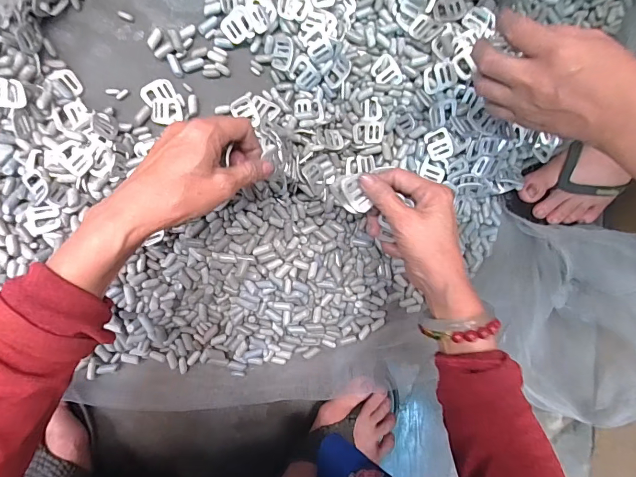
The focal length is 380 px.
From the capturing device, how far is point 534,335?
49.0 centimetres

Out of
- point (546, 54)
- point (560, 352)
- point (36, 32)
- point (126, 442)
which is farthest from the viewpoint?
point (560, 352)

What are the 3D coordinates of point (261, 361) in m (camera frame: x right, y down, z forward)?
(-0.065, 0.143, 0.444)

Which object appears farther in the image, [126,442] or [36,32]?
[126,442]

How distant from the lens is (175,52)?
40.1cm

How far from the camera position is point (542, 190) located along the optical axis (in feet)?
1.455

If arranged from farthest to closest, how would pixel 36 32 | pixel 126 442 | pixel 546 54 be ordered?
pixel 126 442 > pixel 36 32 > pixel 546 54

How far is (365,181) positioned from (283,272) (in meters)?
0.143

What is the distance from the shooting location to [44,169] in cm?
36.9

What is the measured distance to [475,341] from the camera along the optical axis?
296mm

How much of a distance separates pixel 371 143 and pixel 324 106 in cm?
7.3

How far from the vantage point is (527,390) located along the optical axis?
0.482m

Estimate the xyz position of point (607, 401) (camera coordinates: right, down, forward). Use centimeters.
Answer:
(32.2, 18.1, 42.8)

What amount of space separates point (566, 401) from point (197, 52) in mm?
592

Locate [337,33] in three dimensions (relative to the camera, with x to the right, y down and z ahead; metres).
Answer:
(0.021, -0.221, 0.413)

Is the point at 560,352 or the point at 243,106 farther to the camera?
the point at 560,352

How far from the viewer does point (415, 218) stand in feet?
1.002

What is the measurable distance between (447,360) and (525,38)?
254 mm

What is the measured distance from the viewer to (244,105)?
416 millimetres

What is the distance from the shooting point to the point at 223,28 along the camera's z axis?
0.400 metres

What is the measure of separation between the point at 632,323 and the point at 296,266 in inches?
14.50

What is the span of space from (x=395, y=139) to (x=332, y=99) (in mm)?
83

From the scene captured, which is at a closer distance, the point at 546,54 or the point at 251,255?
the point at 546,54
